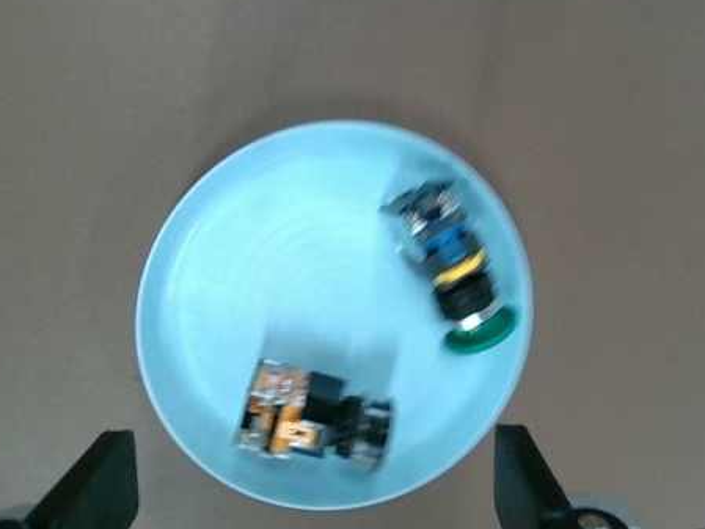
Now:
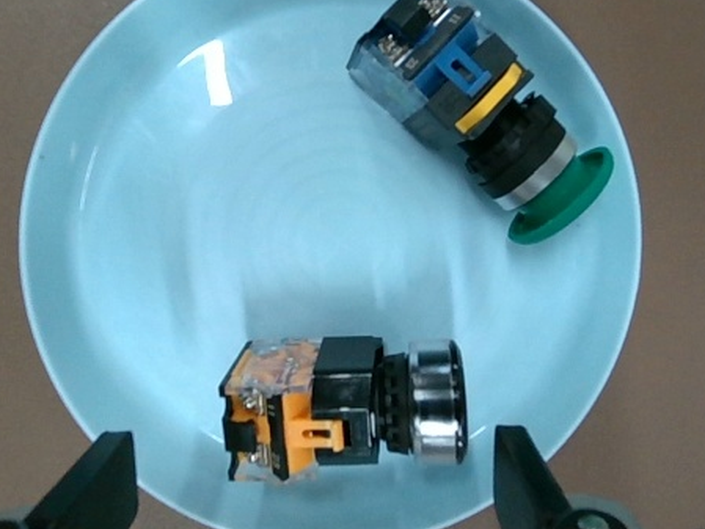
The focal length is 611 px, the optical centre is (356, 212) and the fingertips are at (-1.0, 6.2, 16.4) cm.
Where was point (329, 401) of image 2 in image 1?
[310, 415]
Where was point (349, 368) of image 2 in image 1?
[325, 397]
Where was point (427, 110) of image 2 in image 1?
[424, 261]
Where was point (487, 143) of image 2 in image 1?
[451, 291]
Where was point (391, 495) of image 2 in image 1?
[318, 480]
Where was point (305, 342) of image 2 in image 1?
[298, 371]
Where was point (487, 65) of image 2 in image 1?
[466, 247]
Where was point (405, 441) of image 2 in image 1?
[349, 451]
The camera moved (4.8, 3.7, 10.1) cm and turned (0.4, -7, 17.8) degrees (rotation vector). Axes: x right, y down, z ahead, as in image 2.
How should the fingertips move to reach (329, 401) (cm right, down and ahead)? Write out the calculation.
Match in image 1: (310, 415)
Lens distortion: small
Corrected for the turn = (310, 415) rotated by (-0.4, 7, -17.8) degrees = (449, 413)
Disparity in x = 449 - 329 = 120 px
Pixels from centre = 449 - 356 = 93 px
Depth = (focal length * move right - pixels from centre * move ahead) / disparity = (611 * 4.8 - 93 * 10.1) / 120 = (2932.8 - 939.3) / 120 = 1993.5 / 120 = 16.6 cm
Right of the camera = (x - centre x) * depth / focal length = (329 - 356) * 16.6 / 611 = -0.7 cm
Down from the camera = (y - centre y) * depth / focal length = (401 - 212) * 16.6 / 611 = 5.1 cm
From the fingertips = (right, down, depth) - fingertips = (-0.7, 5.1, 16.6) - (-1.0, 6.2, 16.4) = (0.3, -1.1, 0.2) cm
Between the fingers? maybe
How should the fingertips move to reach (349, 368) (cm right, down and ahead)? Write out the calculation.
Match in image 1: (325, 397)
Lens distortion: small
Corrected for the turn = (325, 397) rotated by (-0.4, 7, -17.8) degrees = (458, 392)
Disparity in x = 458 - 349 = 109 px
Pixels from centre = 458 - 356 = 102 px
Depth = (focal length * move right - pixels from centre * move ahead) / disparity = (611 * 4.8 - 102 * 10.1) / 109 = (2932.8 - 1030.2) / 109 = 1902.6 / 109 = 17.5 cm
Right of the camera = (x - centre x) * depth / focal length = (349 - 356) * 17.5 / 611 = -0.2 cm
Down from the camera = (y - centre y) * depth / focal length = (368 - 212) * 17.5 / 611 = 4.5 cm
From the fingertips = (right, down, depth) - fingertips = (-0.2, 4.5, 17.5) - (-1.0, 6.2, 16.4) = (0.8, -1.7, 1.1) cm
Between the fingers? maybe
